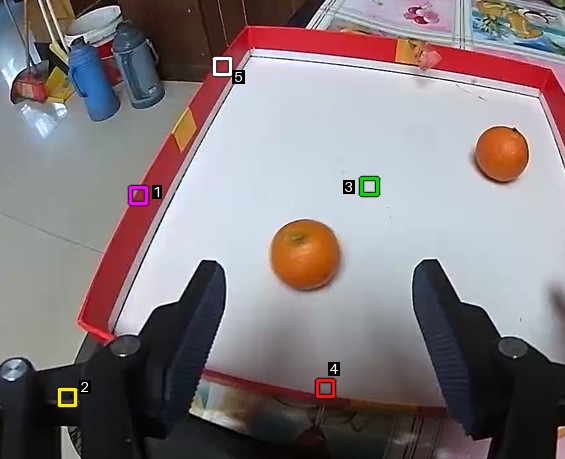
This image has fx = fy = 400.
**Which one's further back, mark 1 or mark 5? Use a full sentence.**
Between mark 1 and mark 5, the greater distance from the camera belongs to mark 5.

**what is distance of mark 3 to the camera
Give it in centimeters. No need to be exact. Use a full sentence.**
In camera coordinates, mark 3 has a depth of 23 centimetres.

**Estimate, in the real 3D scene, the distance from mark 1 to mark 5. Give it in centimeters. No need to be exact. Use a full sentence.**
The straight-line distance between mark 1 and mark 5 is 13 centimetres.

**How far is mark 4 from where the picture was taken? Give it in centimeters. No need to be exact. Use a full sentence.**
Relative to the camera, mark 4 sits at a depth of 17 centimetres.

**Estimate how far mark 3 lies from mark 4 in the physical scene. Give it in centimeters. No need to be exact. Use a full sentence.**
Measured in 3D, the distance from mark 4 to mark 3 is 12 centimetres.

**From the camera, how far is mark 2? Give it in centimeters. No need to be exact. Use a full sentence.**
The distance from the camera to mark 2 is 7 centimetres.

